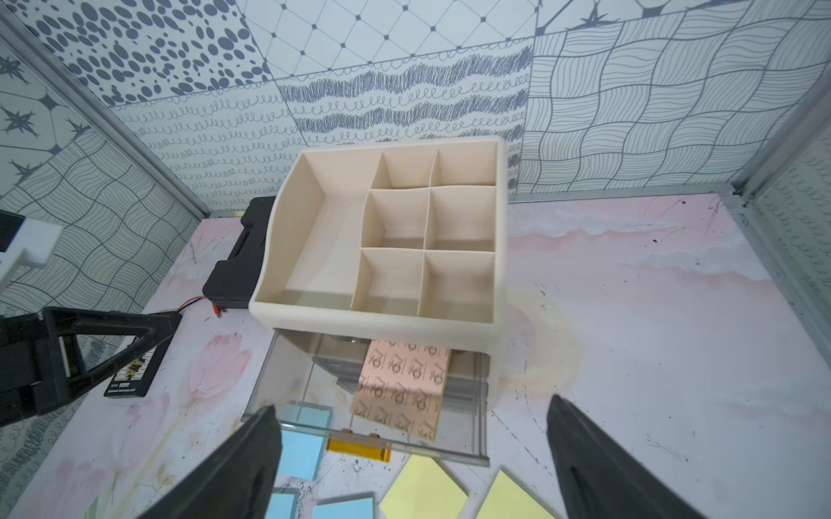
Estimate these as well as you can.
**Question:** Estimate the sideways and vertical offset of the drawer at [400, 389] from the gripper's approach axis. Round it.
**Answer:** 1 centimetre to the left, then 13 centimetres down.

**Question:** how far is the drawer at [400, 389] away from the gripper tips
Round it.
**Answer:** Roughly 17 centimetres.

